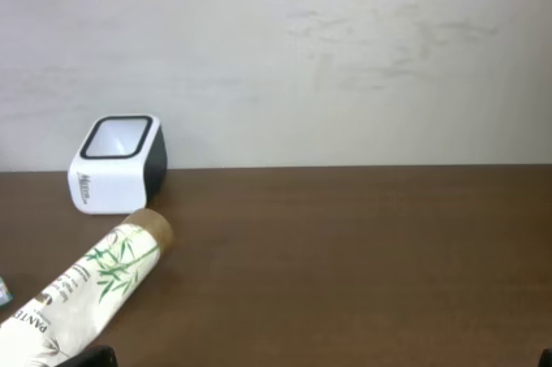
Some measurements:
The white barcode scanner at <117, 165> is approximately 0.121 metres in width.
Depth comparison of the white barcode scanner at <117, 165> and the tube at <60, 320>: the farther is the white barcode scanner.
